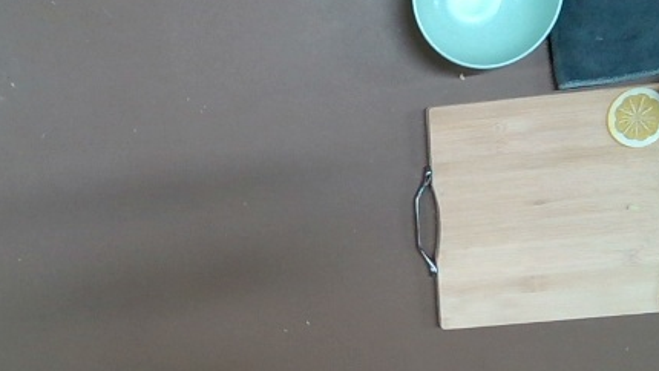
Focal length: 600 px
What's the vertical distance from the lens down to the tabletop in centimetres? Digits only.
60.8

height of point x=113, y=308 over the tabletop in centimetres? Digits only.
0.0

